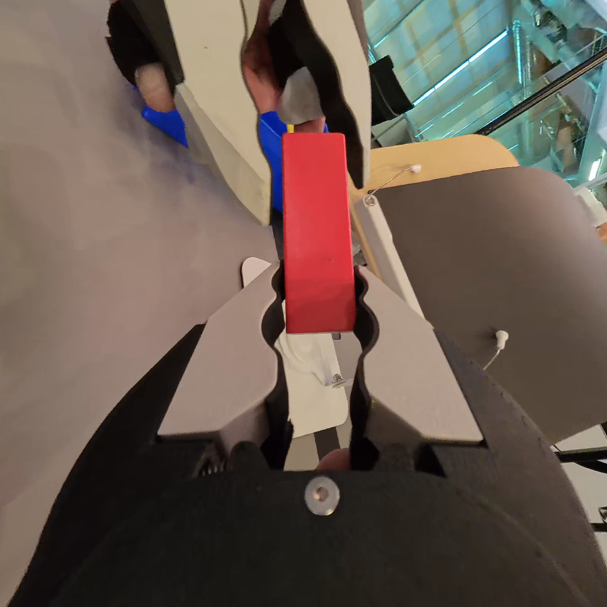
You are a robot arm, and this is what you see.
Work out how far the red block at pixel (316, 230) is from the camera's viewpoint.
~12.3 centimetres.
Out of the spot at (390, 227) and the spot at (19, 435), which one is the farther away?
The spot at (390, 227).
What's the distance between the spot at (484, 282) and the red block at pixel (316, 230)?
~24.7 centimetres.
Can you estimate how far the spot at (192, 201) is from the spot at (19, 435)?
~26.6 centimetres.
